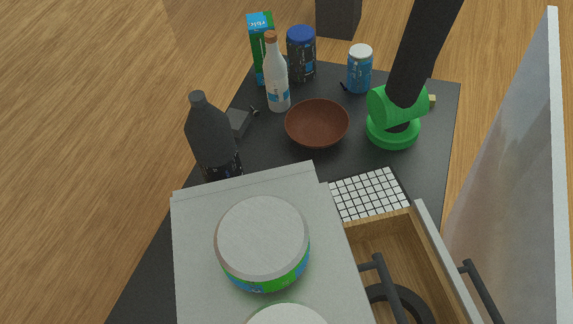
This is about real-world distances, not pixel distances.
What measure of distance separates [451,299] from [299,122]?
684 millimetres

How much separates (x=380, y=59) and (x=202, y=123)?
180.1 cm

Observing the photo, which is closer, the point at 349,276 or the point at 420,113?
the point at 349,276

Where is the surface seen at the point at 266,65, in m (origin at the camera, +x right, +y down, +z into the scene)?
(-0.048, -0.234, 1.008)

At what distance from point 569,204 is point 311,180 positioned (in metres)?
1.727

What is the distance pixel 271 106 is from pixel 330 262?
0.778 meters

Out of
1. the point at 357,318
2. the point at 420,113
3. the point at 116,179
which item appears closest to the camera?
the point at 357,318

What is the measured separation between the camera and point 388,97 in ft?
3.019

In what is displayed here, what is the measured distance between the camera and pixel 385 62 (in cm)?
232.8

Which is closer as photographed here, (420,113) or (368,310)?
(368,310)

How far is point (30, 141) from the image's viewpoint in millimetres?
932

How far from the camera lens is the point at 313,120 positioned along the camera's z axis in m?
1.090

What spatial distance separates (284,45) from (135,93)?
1404mm

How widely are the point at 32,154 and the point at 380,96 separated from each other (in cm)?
79.4

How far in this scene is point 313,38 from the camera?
1.094 metres

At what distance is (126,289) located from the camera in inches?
33.76

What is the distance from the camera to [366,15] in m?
2.598

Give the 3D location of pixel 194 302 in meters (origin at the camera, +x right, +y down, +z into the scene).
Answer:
(-0.081, 0.124, 0.369)

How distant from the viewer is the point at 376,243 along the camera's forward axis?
0.574 meters

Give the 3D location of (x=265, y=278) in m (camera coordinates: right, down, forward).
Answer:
(-0.017, 0.096, 0.343)

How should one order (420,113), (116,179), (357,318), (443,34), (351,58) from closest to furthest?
1. (357,318)
2. (443,34)
3. (420,113)
4. (351,58)
5. (116,179)

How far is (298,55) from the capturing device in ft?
3.617

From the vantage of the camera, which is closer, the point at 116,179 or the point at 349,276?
the point at 349,276
